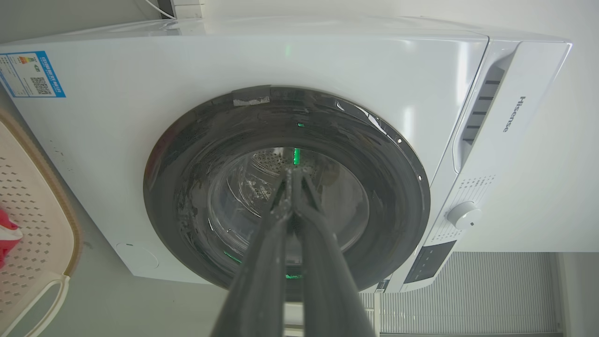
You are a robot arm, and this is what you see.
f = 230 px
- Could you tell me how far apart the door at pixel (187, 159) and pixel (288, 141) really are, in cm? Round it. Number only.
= 16
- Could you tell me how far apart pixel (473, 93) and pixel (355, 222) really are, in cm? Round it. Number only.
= 28
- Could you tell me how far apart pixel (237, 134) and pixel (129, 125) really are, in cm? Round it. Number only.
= 19
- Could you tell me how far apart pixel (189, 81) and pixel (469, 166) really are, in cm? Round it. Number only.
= 47
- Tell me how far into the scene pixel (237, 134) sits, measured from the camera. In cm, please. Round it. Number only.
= 33
